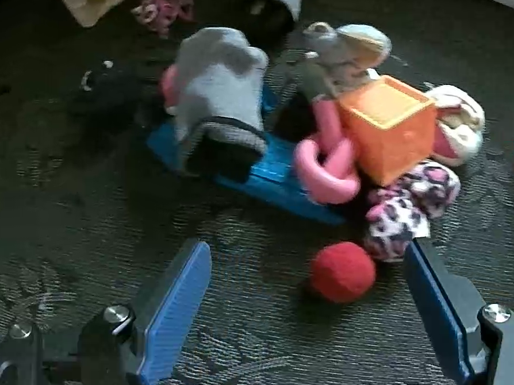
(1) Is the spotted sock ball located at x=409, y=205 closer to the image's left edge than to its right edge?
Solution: No.
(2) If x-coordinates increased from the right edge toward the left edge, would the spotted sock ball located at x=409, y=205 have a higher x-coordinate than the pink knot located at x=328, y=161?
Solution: No.
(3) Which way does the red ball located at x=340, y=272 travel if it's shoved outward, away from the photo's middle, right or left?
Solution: Right.
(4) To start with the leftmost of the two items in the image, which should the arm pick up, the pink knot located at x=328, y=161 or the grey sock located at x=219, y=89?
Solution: The grey sock.
